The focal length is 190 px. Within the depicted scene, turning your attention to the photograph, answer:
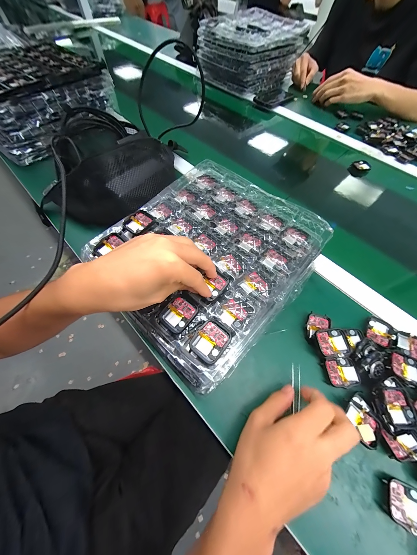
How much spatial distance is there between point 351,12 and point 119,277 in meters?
1.352

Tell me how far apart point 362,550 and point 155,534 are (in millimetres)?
245

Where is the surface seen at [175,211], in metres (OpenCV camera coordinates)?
(-0.054, -0.110, 0.321)

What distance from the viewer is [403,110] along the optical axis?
2.109ft

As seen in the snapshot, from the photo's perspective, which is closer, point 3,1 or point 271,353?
point 271,353

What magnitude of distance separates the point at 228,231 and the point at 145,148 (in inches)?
9.90

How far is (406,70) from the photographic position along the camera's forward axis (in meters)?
0.701

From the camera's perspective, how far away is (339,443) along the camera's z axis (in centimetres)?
19.1

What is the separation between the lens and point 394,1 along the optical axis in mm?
629

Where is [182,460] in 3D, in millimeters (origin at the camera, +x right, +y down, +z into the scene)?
(-39, 279, 295)

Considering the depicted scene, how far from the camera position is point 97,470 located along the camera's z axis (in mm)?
311

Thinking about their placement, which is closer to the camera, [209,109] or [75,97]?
[75,97]

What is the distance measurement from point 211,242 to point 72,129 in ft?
1.225

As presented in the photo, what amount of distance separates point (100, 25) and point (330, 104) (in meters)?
1.073

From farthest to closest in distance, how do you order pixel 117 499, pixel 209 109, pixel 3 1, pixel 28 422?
pixel 3 1 → pixel 209 109 → pixel 28 422 → pixel 117 499

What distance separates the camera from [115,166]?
368 millimetres

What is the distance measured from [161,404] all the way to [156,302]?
27.8 cm

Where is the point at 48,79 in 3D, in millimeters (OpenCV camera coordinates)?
(-330, -408, 398)

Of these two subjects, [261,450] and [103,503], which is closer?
[261,450]

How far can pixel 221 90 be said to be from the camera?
0.704 m

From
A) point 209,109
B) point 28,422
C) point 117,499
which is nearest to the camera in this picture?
point 117,499

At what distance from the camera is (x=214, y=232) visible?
0.309 meters

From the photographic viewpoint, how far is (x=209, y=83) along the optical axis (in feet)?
2.323
